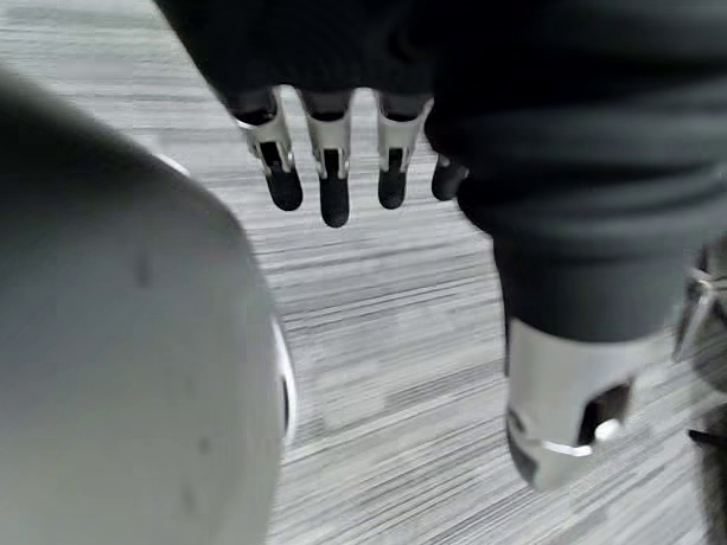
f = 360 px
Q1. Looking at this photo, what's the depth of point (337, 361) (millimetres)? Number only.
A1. 613

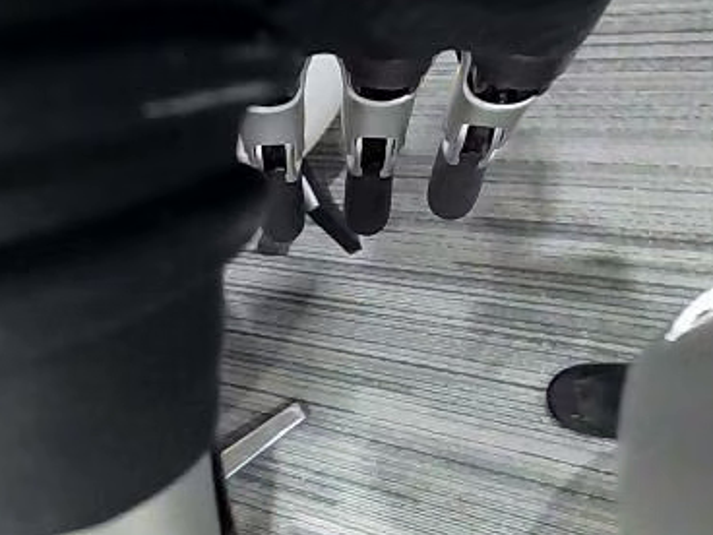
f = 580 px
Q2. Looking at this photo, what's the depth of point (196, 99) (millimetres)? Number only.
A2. 54

